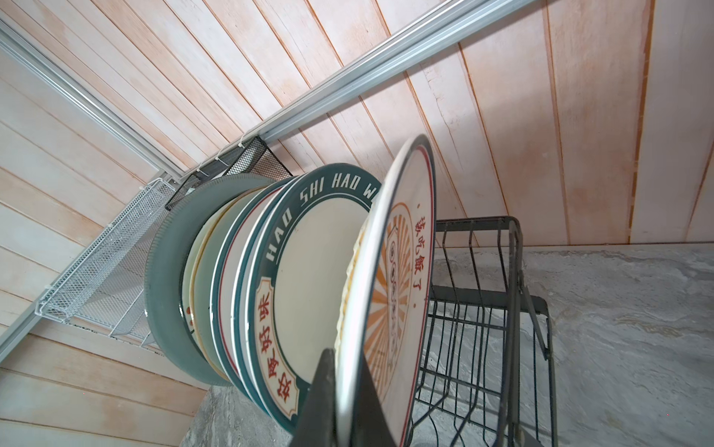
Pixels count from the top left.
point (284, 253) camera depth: 17.5cm.
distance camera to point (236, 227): 18.7cm.
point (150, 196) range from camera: 65.7cm.
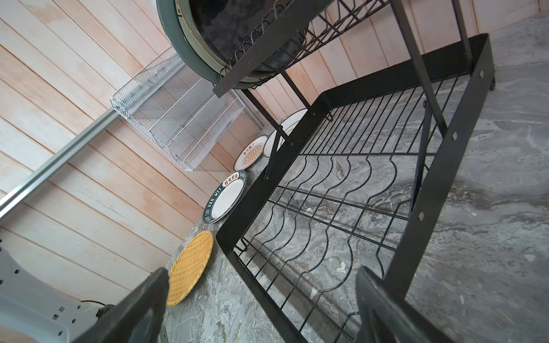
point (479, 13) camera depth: 33.6cm.
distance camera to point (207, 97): 69.4cm.
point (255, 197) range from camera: 41.2cm.
